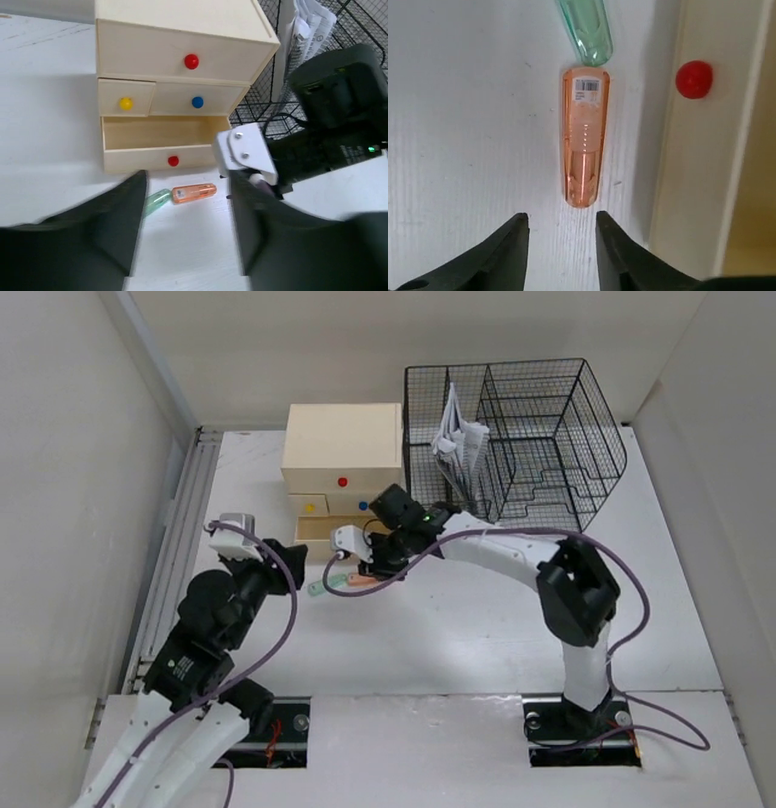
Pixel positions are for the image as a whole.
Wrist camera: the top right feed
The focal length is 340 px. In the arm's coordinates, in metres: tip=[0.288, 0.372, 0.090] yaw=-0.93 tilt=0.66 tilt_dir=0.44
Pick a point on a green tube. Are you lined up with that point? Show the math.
Green tube: at (579, 10)
Spot straight below the gripper: (549, 182)
Offset right in the picture ≈ 0.019 m
Offset up in the picture ≈ 0.098 m
Picture right, in the arm's axes = (cos(yaw), sin(yaw)) = (cos(-0.93), sin(-0.93)) = (0.598, -0.802)
Picture up, in the arm's axes = (-sin(yaw), cos(yaw)) = (0.802, 0.598)
Move = offset right · picture right + offset up · picture up = 0.019 · (0.598, -0.802) + 0.098 · (0.802, 0.598) = (0.090, 0.043) m
New position = tip + move = (0.288, 0.372) + (0.090, 0.043) = (0.378, 0.415) m
Length of the move = √(0.090² + 0.043²) = 0.100 m
Lined up (within 0.02 m)? 0.100 ≥ 0.02, so no
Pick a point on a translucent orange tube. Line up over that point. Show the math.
Translucent orange tube: at (582, 138)
Spot straight below the gripper: (549, 182)
Offset right in the picture ≈ 0.019 m
Offset up in the picture ≈ 0.028 m
Picture right, in the arm's axes = (cos(yaw), sin(yaw)) = (cos(-0.93), sin(-0.93)) = (0.598, -0.802)
Picture up, in the arm's axes = (-sin(yaw), cos(yaw)) = (0.802, 0.598)
Move = offset right · picture right + offset up · picture up = 0.019 · (0.598, -0.802) + 0.028 · (0.802, 0.598) = (0.034, 0.002) m
New position = tip + move = (0.288, 0.372) + (0.034, 0.002) = (0.322, 0.374) m
Length of the move = √(0.034² + 0.002²) = 0.034 m
Already lined up (within 0.02 m)? 0.034 ≥ 0.02, so no
